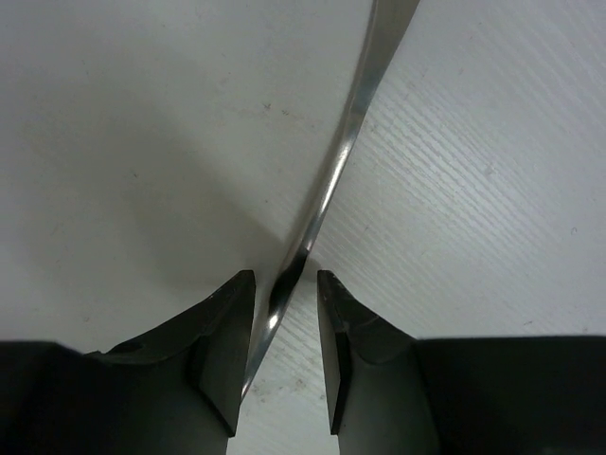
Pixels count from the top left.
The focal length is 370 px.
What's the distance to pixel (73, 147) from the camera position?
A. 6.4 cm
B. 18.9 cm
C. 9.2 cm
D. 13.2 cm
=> D. 13.2 cm
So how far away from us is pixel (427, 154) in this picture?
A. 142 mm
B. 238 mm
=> A. 142 mm
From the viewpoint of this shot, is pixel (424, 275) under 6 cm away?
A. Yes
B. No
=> B. No
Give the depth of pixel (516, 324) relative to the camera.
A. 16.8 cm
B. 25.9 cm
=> A. 16.8 cm
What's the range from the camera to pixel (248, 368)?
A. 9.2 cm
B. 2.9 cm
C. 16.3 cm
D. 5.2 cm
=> C. 16.3 cm
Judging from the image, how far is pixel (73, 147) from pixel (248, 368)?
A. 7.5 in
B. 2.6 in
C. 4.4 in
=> C. 4.4 in
